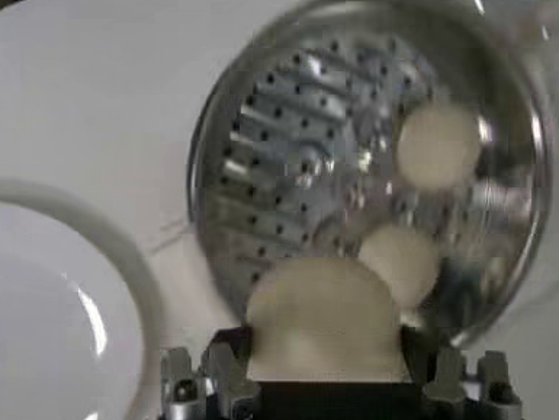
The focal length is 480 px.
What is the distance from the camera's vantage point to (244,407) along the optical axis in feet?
0.473

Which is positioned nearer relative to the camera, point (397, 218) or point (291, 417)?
point (291, 417)

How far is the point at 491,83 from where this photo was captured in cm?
39.1

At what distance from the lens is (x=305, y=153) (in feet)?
1.341

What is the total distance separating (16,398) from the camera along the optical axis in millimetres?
515

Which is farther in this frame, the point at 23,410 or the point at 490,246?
the point at 23,410

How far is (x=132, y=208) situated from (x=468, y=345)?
36.4cm

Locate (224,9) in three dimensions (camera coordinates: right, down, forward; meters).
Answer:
(-0.059, -0.216, 0.523)

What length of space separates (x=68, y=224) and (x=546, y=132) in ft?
1.529

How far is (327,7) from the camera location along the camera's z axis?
341 mm

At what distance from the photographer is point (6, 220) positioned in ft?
1.595

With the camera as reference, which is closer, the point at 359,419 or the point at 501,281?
the point at 359,419

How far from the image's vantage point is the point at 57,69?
49.4 cm

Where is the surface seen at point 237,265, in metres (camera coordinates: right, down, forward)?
(-0.035, 0.047, 0.405)

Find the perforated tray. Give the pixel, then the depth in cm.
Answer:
(285, 144), 40.4 cm

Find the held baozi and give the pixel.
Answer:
[321,321]

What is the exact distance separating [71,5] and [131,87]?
95 millimetres

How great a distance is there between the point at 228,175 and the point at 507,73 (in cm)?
23.8

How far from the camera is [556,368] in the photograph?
54.7 centimetres
